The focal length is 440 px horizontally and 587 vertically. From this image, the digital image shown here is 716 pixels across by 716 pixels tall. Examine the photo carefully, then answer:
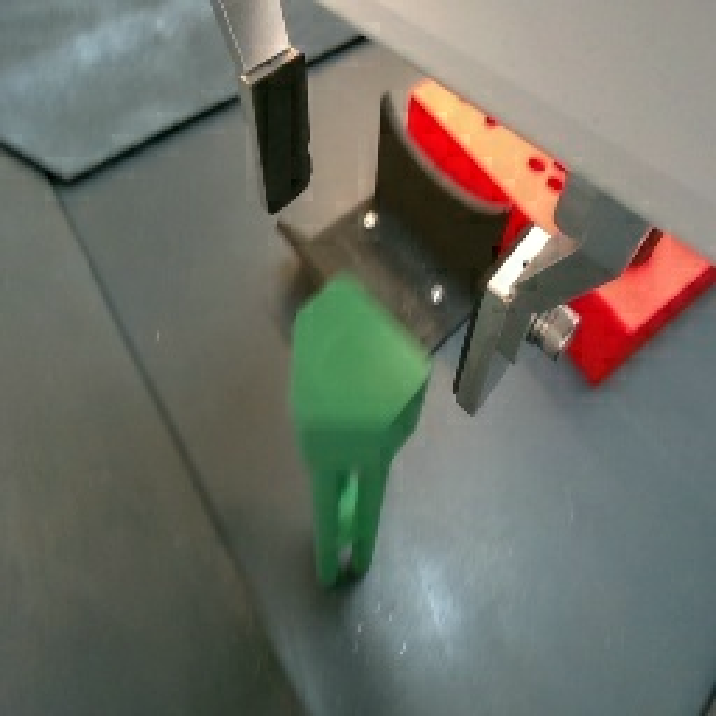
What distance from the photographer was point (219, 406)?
290 millimetres

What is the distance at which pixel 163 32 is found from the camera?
1.326ft

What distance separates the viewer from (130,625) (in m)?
0.183

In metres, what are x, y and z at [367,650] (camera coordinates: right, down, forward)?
(0.009, 0.116, 0.230)

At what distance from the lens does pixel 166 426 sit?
0.283 meters

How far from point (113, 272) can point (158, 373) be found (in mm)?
86

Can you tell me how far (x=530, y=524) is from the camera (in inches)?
10.29

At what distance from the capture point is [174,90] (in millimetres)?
409

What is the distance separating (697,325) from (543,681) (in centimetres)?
24.3

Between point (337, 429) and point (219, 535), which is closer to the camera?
point (337, 429)

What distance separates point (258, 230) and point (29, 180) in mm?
188

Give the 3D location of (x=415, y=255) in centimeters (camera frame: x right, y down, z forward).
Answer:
(5.2, -6.1, 34.5)

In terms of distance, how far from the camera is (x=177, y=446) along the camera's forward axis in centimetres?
27.8

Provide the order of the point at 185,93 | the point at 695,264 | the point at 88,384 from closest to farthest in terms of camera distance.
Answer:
the point at 88,384 → the point at 695,264 → the point at 185,93

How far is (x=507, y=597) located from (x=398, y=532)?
0.215 ft

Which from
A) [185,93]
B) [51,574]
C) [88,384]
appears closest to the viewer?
[51,574]

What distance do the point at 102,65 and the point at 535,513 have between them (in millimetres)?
443

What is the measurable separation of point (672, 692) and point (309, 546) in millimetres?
199

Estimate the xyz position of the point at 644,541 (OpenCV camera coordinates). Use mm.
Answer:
(176, 82, 259)

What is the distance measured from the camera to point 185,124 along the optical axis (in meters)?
0.422

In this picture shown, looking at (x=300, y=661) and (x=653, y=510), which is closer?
(x=300, y=661)

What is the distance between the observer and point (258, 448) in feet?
0.914

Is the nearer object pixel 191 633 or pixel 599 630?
pixel 191 633
